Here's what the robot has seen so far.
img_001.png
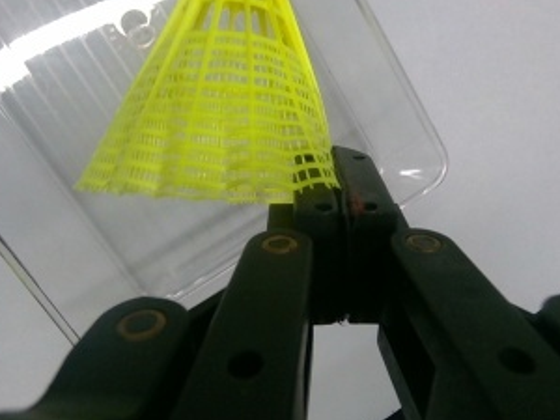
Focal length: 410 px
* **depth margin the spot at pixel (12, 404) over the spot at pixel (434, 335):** 167 millimetres.
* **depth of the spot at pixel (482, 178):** 242 millimetres.
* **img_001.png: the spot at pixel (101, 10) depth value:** 205 millimetres.
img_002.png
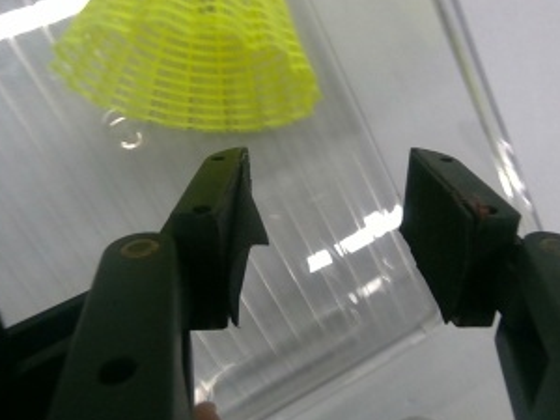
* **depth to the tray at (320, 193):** 152 millimetres.
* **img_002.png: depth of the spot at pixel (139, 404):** 50 millimetres.
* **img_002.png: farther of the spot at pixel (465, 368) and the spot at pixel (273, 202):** The spot at pixel (465, 368).
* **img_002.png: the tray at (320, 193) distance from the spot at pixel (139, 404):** 111 millimetres.
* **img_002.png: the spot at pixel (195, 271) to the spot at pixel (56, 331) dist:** 25 millimetres.
